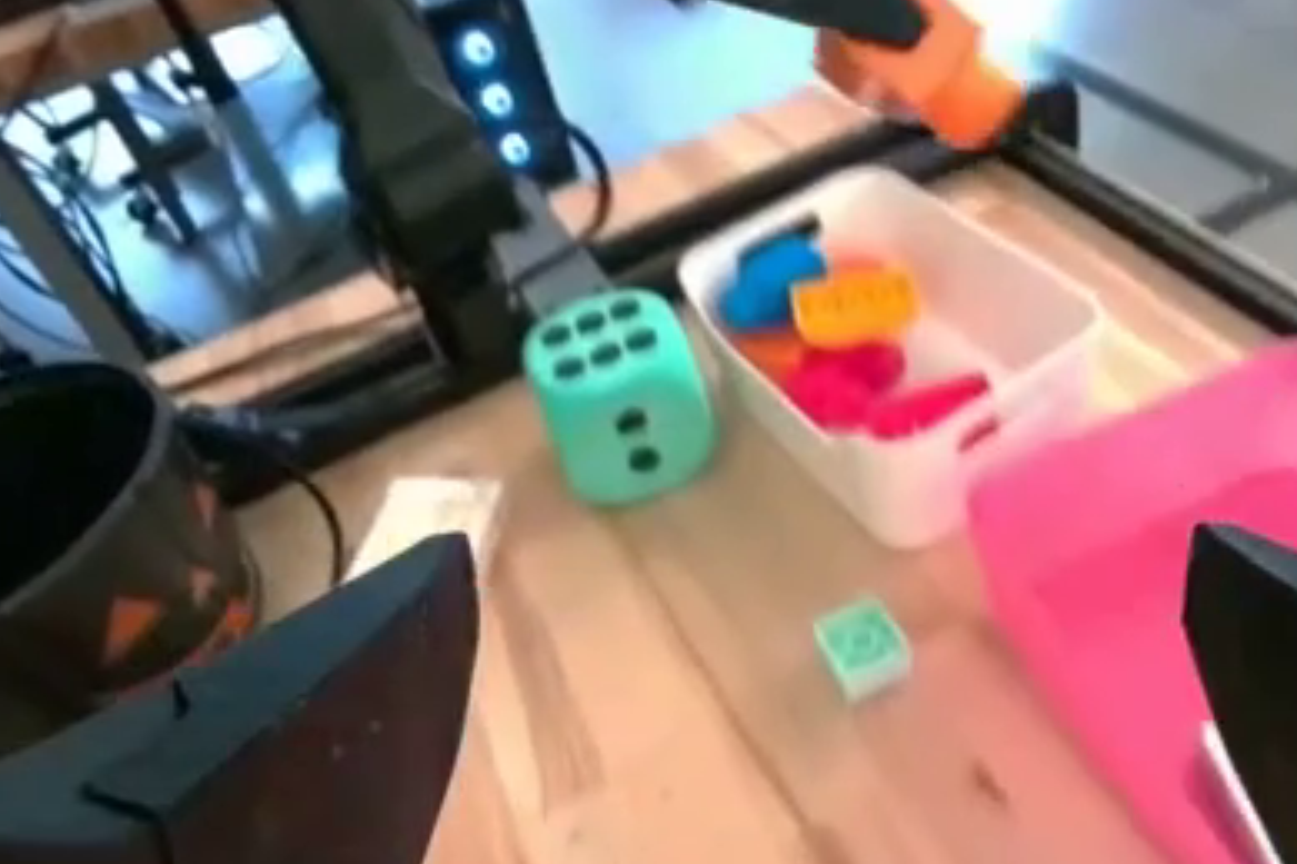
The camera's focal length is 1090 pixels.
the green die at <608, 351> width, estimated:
7.9cm
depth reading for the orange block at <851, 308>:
57.5cm
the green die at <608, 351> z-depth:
54.2cm
